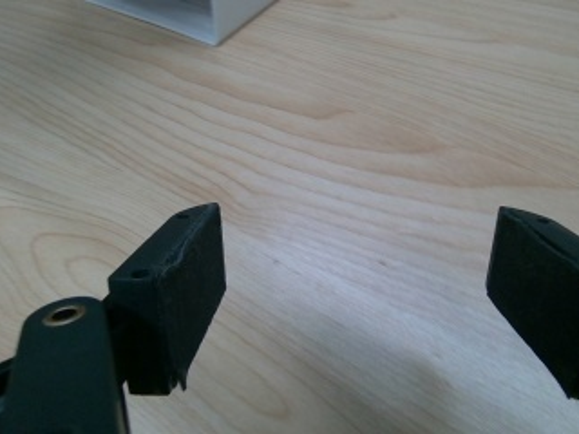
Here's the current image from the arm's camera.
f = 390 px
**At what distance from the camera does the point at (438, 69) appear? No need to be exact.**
Roughly 21 cm.

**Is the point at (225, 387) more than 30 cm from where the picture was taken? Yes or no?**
no

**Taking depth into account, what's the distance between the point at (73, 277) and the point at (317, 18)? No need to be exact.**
Just about 20 cm.

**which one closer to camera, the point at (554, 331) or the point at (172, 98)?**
Going with the point at (554, 331).

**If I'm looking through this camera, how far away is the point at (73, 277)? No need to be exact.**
That's 16 cm.

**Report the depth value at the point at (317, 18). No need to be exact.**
The camera is 25 cm from the point at (317, 18).

